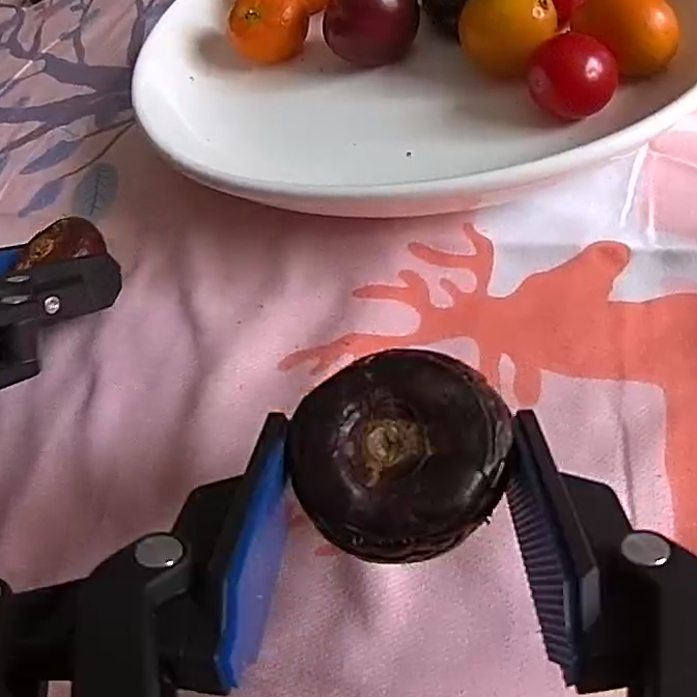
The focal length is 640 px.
### Suppose something hits the orange at <630, 20> on the side opposite the dark brown round fruit at <399, 445>. Does the orange at <630, 20> move right or left in the image? Return JSON.
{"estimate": "left"}

### Subtracting the camera distance of the red tomato at <572, 71> from that of the dark brown round fruit at <399, 445>, is the result negative or positive? Return JSON.
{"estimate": "negative"}

### To make the orange at <630, 20> as far from the camera as the dark brown round fruit at <399, 445>, which way would the orange at <630, 20> need to move, toward the camera or away from the camera? Return JSON.
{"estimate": "toward the camera"}

### If one arm comes in from the left edge of the photo and another from the right, which arm is nearer to the orange at <630, 20>, left or right? Return JSON.
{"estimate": "right"}

### If x were measured leftward from the right edge, which of the red tomato at <572, 71> and the image centre would have the higher x, the object or the centre? Return JSON.
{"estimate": "the centre"}

